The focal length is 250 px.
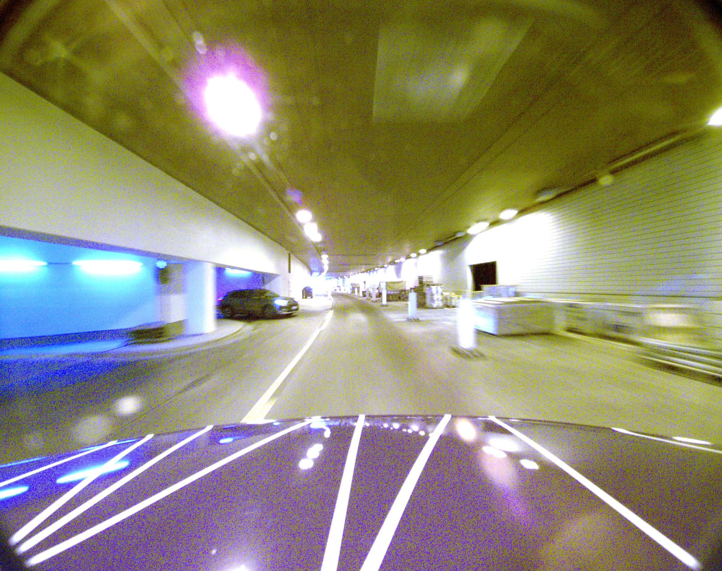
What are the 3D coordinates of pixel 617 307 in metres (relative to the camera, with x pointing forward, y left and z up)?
(6.72, -6.76, -0.52)

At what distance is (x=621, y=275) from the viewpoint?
21.9 ft

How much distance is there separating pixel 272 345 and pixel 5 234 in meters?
5.16

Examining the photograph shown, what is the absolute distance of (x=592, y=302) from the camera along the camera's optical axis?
741cm

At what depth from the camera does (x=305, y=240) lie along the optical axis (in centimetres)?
1541

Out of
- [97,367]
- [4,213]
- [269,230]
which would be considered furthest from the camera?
[269,230]

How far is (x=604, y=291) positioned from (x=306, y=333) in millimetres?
9213

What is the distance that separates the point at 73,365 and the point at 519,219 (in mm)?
15040

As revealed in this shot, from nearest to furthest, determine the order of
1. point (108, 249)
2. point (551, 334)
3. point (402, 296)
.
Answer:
point (108, 249) → point (551, 334) → point (402, 296)

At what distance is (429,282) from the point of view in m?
17.0

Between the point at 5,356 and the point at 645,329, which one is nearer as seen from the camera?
the point at 645,329

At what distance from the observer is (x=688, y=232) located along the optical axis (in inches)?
211

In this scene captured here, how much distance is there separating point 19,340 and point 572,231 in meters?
17.1

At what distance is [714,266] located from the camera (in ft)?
16.3

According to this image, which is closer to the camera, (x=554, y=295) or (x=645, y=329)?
(x=645, y=329)

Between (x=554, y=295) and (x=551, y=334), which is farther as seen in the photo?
(x=554, y=295)

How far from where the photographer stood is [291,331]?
9.67 meters

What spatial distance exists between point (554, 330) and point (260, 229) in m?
11.8

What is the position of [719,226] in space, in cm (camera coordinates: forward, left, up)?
(491, -690, 119)

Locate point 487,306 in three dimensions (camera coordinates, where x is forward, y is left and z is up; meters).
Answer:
(7.32, -3.61, -0.53)

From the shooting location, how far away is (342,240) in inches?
609

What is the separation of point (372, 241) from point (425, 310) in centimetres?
544

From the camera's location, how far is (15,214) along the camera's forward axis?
346cm
